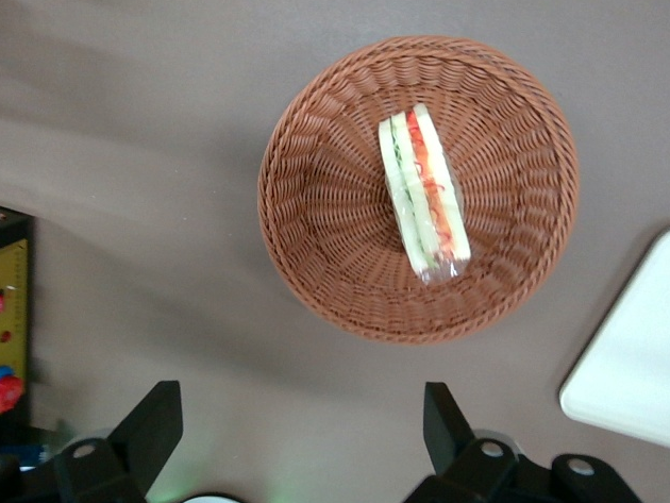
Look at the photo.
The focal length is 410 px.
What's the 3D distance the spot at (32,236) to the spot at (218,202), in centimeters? 23.1 cm
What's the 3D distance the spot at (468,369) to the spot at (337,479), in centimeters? 25.8 cm
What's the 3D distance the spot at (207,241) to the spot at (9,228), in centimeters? 20.6 cm
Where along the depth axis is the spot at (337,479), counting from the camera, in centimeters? 59.2 cm
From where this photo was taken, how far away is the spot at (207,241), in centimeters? 47.1 cm
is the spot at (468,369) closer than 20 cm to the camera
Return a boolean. False
